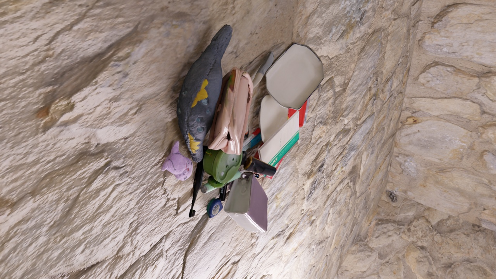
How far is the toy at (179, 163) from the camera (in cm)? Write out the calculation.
Opposite edges: (178, 141), (162, 171)
True size across the view ≈ 8.5 cm
Size in the image = √((178 - 162)² + (171 - 141)²) = 34 px
Focal length ≈ 360 px
Distance = focal length × true size / size in the image = 360 × 8.5 / 34 = 90.0 cm
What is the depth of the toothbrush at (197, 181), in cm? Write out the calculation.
Opposite edges: (203, 146), (192, 216)
True size across the view ≈ 19.9 cm
Size in the image = √((203 - 192)² + (216 - 146)²) = 71 px
Distance = focal length × true size / size in the image = 360 × 19.9 / 71 = 100.9 cm
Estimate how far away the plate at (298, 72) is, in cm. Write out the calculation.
Opposite edges: (314, 52), (275, 100)
True size across the view ≈ 20.4 cm
Size in the image = √((314 - 275)² + (100 - 52)²) = 62 px
Distance = focal length × true size / size in the image = 360 × 20.4 / 62 = 118.5 cm
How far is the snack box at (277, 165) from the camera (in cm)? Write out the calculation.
Opposite edges: (256, 151), (280, 166)
True size across the view ≈ 9.8 cm
Size in the image = √((280 - 256)² + (166 - 151)²) = 28 px
Distance = focal length × true size / size in the image = 360 × 9.8 / 28 = 126.0 cm
